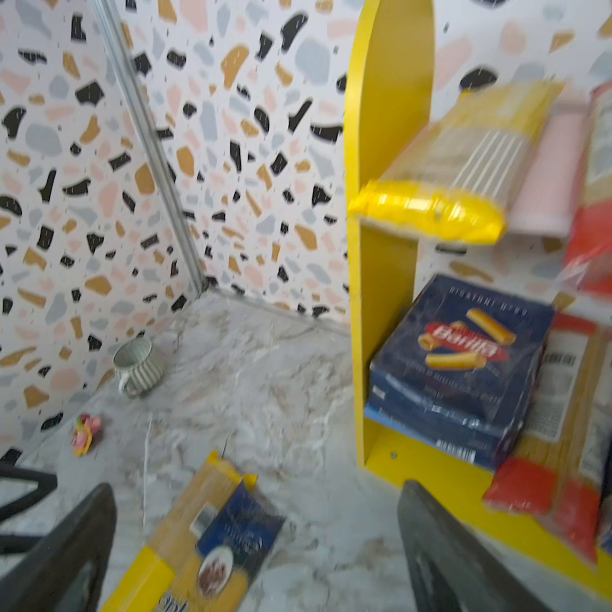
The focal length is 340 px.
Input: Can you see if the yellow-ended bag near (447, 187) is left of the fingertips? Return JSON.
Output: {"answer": false}
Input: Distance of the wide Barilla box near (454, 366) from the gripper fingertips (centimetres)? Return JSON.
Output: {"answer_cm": 35}
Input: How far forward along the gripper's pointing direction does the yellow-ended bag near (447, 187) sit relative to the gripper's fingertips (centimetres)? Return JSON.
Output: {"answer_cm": 15}
